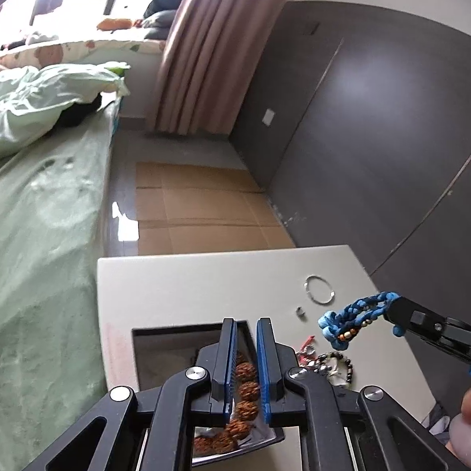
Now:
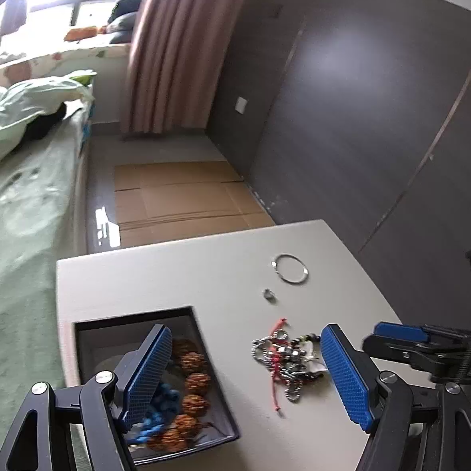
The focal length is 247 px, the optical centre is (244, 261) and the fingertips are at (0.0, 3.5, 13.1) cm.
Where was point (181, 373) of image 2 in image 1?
[236, 381]
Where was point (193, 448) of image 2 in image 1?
[239, 449]
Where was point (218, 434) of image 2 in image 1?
[261, 437]
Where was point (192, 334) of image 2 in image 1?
[243, 346]
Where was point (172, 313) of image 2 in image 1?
[214, 327]
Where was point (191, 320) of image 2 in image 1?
[244, 332]
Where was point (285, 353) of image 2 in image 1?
[314, 367]
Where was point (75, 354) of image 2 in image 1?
[133, 358]
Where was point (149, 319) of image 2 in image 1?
[193, 330]
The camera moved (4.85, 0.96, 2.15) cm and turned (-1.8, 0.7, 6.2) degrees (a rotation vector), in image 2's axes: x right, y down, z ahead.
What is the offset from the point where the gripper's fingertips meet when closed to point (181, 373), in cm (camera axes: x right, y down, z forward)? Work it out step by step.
Same point in image 1: (236, 381)
Lens distortion: too large to triangulate
Depth ≈ 17.9 cm
Right of the camera ≈ -5.0 cm
Down from the camera ≈ 8.9 cm
Offset = (right, down, depth) − fingertips = (-5.0, 8.9, 17.9) − (0.0, 3.5, 13.1) = (-5.0, 5.4, 4.8) cm
Would closing now pinch that exact spot? no
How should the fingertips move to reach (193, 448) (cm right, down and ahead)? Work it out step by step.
Same point in image 1: (239, 449)
Lens distortion: too large to triangulate
Depth ≈ 13.9 cm
Right of the camera ≈ -3.7 cm
Down from the camera ≈ 13.6 cm
Offset = (right, down, depth) − fingertips = (-3.7, 13.6, 13.9) − (0.0, 3.5, 13.1) = (-3.7, 10.1, 0.8) cm
Would closing now pinch that exact spot? no
